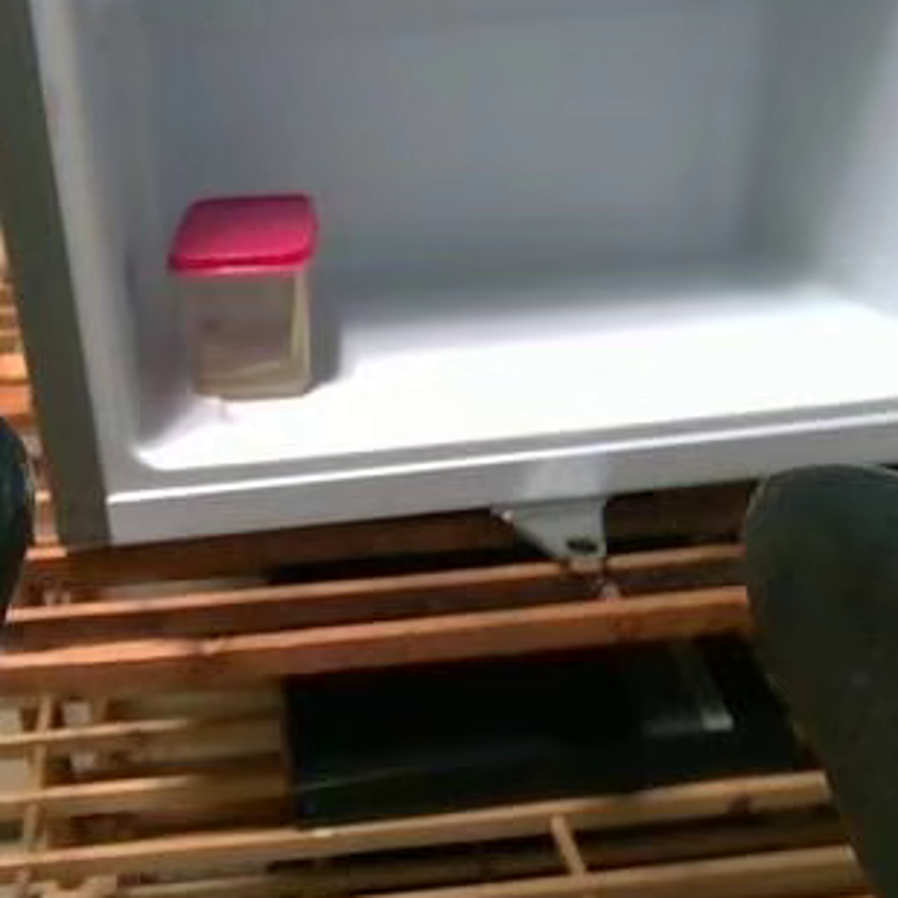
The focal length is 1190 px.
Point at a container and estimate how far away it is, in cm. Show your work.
Location: (243, 290)
Edge pixels: (182, 295), (310, 295)
Span in the image = 310 − 182 = 128 px
Physical span ≈ 5.4 cm
Distance = focal length × physical span ÷ span in the image = 1190 × 5.4 ÷ 128 = 50.2 cm
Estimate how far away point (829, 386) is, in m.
0.50
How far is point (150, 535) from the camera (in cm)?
47.9
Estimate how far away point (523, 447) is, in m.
0.48
